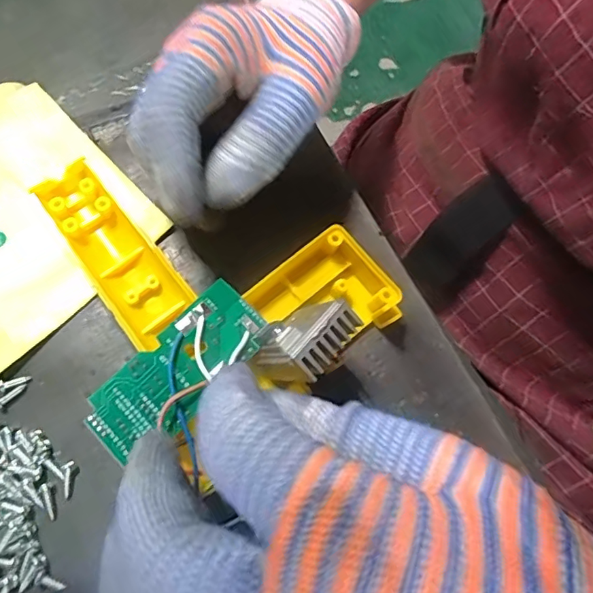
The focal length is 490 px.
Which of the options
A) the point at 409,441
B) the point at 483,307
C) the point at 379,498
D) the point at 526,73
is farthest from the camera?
the point at 483,307

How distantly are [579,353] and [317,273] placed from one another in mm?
170

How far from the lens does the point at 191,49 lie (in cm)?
17.3

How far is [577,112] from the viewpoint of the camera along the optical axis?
8.27 inches

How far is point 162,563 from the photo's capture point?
0.384ft

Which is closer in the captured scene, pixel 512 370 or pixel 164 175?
pixel 164 175

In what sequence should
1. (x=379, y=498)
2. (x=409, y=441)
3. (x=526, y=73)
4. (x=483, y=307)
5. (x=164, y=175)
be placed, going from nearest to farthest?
1. (x=379, y=498)
2. (x=409, y=441)
3. (x=164, y=175)
4. (x=526, y=73)
5. (x=483, y=307)

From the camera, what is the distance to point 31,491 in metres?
0.20

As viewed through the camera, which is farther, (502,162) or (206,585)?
(502,162)

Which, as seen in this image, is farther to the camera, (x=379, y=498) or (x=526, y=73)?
(x=526, y=73)

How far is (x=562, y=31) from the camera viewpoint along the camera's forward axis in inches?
7.79

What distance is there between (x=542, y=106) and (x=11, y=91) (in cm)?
26.7

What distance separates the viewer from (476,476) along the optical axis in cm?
13.2

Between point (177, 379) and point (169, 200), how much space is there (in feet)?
0.23

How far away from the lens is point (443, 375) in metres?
0.24

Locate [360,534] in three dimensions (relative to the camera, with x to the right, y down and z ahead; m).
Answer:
(0.012, 0.047, 0.108)

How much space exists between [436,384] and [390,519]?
13.9cm

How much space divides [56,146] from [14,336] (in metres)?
0.10

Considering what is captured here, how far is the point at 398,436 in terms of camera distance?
0.476 ft

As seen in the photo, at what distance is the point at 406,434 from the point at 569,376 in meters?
0.22

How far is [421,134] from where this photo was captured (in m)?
0.34

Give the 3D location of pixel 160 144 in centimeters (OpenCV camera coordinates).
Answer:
(-5.1, -5.7, 17.3)

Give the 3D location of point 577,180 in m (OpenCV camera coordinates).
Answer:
(0.121, -0.053, 0.230)
